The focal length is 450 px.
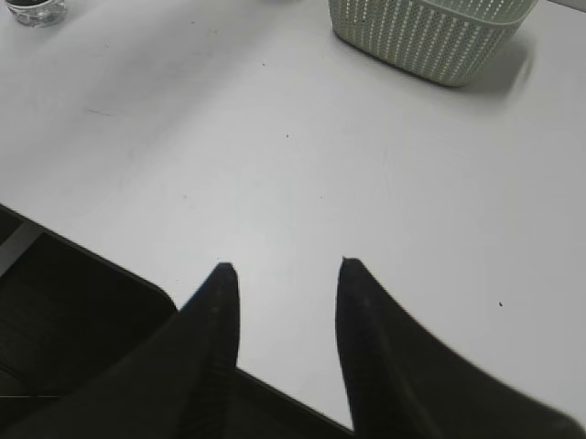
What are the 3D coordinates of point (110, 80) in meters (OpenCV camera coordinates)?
(-0.189, -0.125, 0.462)

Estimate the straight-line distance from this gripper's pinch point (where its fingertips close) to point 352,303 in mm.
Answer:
26

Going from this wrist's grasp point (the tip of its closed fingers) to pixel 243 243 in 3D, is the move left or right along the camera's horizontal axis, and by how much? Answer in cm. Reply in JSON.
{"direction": "left", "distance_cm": 4.1}

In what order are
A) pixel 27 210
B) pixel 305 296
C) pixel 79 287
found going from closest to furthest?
pixel 305 296 < pixel 27 210 < pixel 79 287

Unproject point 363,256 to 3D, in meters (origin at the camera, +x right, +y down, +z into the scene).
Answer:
(0.056, 0.045, 0.367)

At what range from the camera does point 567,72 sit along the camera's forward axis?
505 mm

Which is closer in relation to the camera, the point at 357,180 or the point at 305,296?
the point at 305,296

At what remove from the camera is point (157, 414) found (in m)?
0.059

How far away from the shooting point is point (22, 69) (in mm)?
464

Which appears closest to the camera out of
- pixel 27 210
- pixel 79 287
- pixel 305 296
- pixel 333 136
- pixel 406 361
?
pixel 406 361

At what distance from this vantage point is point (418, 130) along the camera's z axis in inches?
17.59

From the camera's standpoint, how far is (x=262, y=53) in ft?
1.634

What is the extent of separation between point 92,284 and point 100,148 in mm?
860

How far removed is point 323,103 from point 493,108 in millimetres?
177

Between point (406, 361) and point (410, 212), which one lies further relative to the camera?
point (410, 212)

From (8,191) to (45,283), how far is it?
893 millimetres

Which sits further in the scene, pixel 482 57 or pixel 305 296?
pixel 482 57

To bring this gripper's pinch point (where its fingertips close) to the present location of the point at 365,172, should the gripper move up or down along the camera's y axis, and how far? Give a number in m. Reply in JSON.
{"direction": "up", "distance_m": 0.053}

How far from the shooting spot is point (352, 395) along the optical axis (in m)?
0.103

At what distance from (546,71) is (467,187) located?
7.97 inches

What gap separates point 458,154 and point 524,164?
6.2 cm

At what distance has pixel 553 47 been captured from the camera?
528mm

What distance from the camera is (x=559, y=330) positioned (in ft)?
1.123

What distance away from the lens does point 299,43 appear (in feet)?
1.674

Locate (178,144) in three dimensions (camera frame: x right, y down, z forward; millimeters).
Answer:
(-110, -54, 422)

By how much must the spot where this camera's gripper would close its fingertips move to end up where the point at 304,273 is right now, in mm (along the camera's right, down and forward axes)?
(9, 31, 236)
